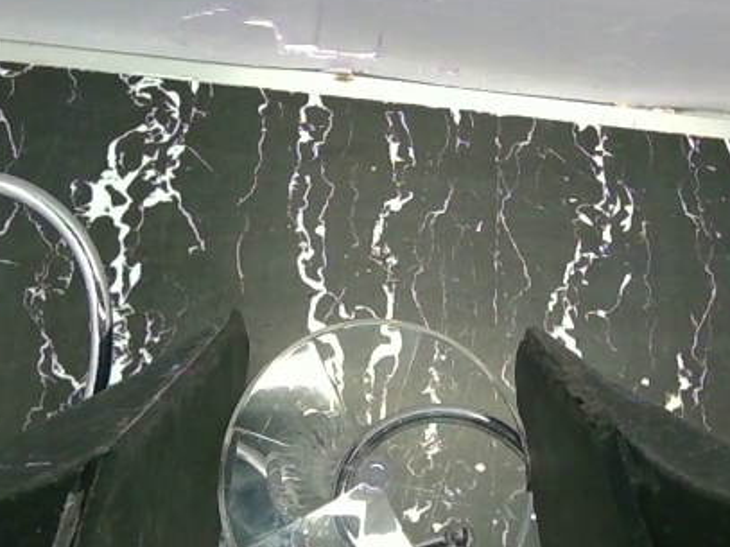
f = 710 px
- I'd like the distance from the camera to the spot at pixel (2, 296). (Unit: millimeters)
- Around 450 mm.
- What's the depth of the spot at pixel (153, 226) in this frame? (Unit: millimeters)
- It's 472 mm away.
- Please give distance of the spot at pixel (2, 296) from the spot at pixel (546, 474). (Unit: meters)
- Roughly 0.426 m.
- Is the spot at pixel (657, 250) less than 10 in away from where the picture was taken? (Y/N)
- N
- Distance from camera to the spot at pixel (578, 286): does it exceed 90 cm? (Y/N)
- N
